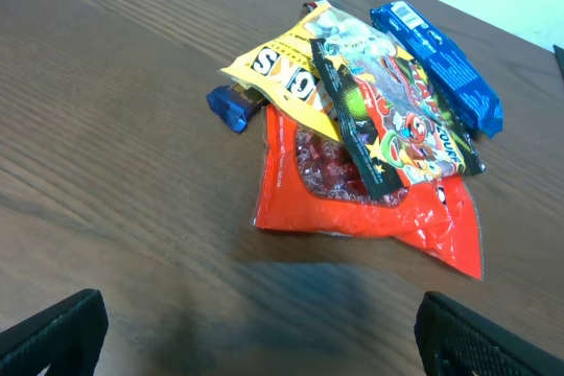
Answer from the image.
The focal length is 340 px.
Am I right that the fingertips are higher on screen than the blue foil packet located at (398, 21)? no
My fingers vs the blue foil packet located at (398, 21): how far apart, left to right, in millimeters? 146 mm to the right
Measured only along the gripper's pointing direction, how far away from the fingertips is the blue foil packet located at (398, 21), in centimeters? 32.3 cm
